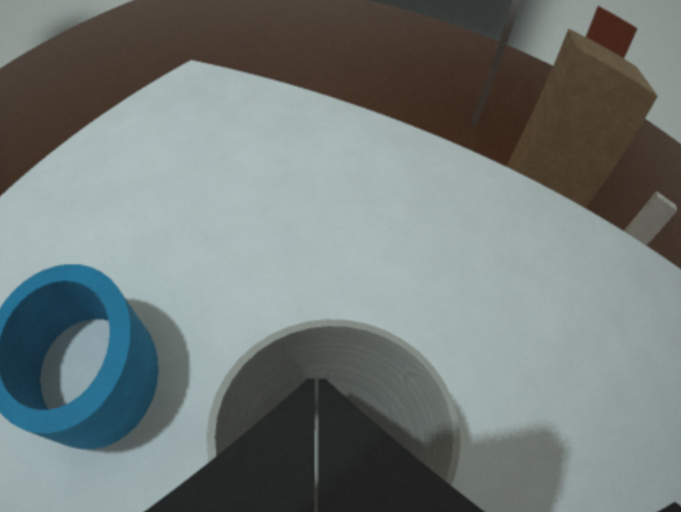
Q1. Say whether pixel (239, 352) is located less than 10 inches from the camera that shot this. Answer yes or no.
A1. Yes

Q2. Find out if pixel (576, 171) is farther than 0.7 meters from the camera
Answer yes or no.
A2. Yes

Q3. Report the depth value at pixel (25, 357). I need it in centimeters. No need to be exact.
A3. Approximately 16 centimeters

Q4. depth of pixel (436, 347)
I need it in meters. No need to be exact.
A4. Approximately 0.23 meters

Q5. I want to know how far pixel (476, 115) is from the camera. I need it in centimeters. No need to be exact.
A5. Approximately 209 centimeters

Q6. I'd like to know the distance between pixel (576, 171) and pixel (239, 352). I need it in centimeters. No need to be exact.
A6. Approximately 137 centimeters

